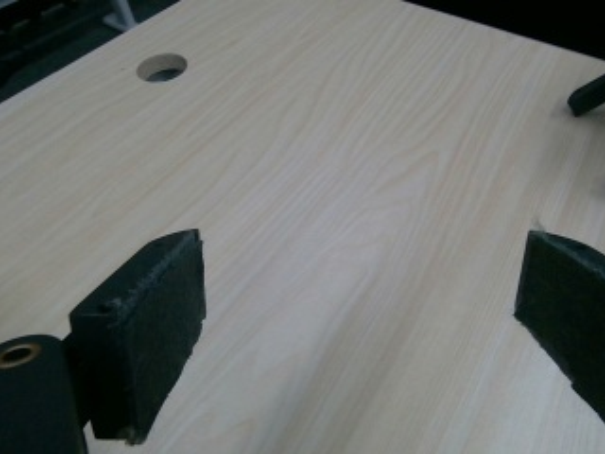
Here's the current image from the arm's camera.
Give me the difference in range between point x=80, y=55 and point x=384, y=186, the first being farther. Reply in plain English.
The range offset of point x=80, y=55 beyond point x=384, y=186 is 133.9 cm.
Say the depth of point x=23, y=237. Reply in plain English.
Along the camera's viewing axis, point x=23, y=237 is 30.1 cm out.
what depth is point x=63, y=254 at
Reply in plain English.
From where the picture was taken, point x=63, y=254 is about 29.1 cm away.
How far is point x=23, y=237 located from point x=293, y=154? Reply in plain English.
The estimated distance from point x=293, y=154 to point x=23, y=237 is 20.5 cm.
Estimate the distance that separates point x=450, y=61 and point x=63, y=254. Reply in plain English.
The actual distance between point x=450, y=61 and point x=63, y=254 is close to 38.0 cm.
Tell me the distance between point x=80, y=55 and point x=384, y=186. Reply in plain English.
Between point x=80, y=55 and point x=384, y=186, the distance is 175.2 cm.
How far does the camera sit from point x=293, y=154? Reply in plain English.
The distance between the lens and point x=293, y=154 is 33.6 cm.
